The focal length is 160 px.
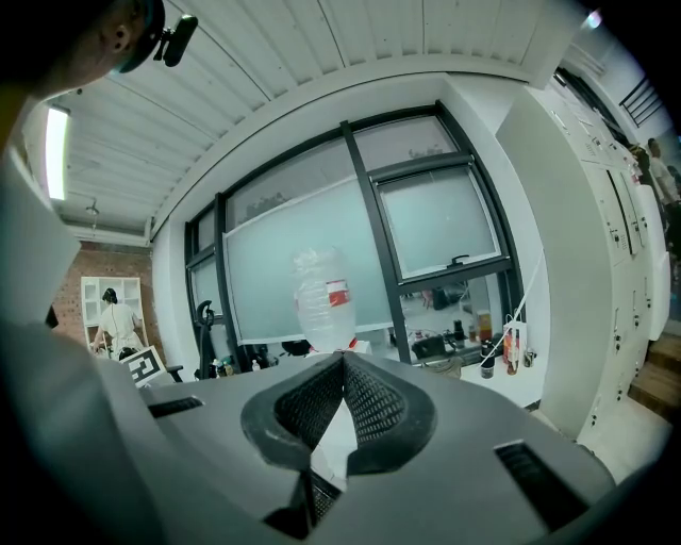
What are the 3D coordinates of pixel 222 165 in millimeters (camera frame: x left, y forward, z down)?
(1277, 1279, -1153)

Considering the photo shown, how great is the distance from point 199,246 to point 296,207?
1770mm

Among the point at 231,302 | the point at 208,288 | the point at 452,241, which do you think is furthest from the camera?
the point at 208,288

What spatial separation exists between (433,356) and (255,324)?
1.699m

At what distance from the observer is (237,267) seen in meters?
1.548

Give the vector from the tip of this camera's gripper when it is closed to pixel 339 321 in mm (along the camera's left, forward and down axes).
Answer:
(6, 532, 143)

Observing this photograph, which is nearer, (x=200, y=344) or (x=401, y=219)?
(x=200, y=344)

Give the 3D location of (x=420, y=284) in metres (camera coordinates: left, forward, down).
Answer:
(-0.522, 1.015, 0.073)

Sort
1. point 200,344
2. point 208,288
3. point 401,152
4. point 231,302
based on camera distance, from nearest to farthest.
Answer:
1. point 200,344
2. point 401,152
3. point 231,302
4. point 208,288

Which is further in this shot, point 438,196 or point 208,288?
point 208,288

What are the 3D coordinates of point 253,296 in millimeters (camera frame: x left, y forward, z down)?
(891, 1476, 226)

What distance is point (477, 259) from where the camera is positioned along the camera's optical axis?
92.9 cm

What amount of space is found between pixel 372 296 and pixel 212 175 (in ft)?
6.953

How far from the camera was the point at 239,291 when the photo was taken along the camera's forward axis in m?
1.536

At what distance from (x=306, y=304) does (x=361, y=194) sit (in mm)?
986

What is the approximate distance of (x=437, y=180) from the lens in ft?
3.375

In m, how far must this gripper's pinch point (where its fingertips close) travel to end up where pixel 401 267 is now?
1.060

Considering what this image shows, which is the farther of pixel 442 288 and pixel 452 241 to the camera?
pixel 442 288

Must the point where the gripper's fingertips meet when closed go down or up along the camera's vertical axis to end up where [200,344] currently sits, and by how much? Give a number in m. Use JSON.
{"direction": "down", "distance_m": 0.383}

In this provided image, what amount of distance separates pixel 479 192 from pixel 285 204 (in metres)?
1.630

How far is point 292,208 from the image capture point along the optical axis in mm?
1364

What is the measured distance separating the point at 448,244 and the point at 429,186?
463mm

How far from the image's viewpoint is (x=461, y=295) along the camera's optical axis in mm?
1135

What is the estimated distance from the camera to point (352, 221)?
47.47 inches

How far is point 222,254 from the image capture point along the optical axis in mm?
1576

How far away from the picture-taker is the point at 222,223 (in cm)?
162.2

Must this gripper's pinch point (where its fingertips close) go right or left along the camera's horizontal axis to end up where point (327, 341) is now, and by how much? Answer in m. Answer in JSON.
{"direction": "left", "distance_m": 0.058}
